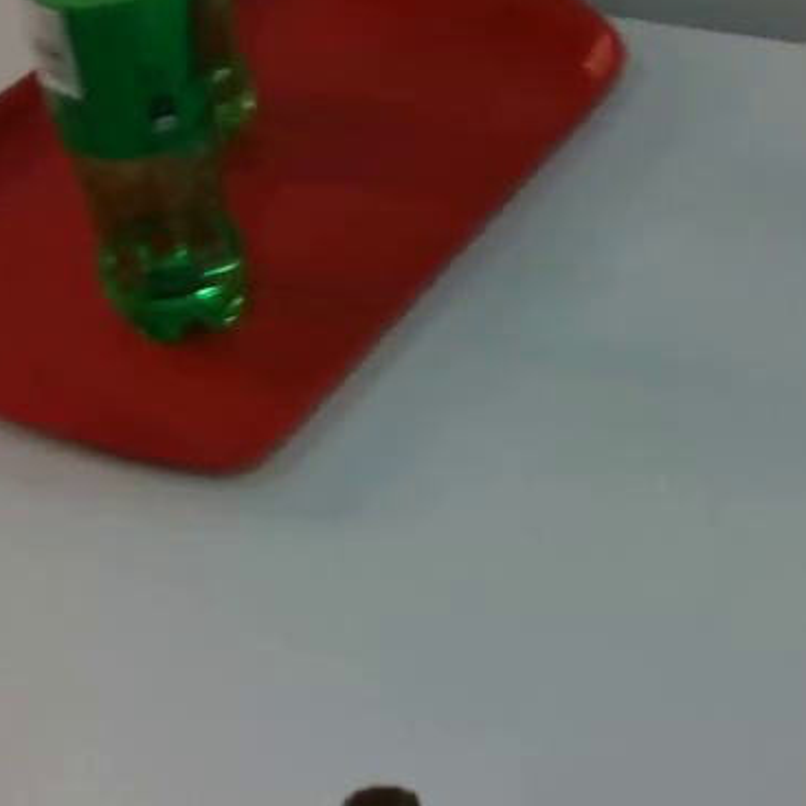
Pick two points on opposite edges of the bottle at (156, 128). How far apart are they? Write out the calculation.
Real size ≈ 5.4 cm
Opposite edges: (69, 150), (212, 115)
Size in pixels = sqrt((212 - 69)^2 + (150 - 115)^2) = 147 px
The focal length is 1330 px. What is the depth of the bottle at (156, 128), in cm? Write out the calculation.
Distance = focal length * real size / size in pixels = 1330 * 5.4 / 147 = 48.9 cm
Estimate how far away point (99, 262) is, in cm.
55.8
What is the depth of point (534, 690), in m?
0.46
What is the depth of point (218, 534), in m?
0.51
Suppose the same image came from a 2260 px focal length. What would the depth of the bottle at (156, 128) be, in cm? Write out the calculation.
Distance = focal length * real size / size in pixels = 2260 * 5.4 / 147 = 83.0 cm
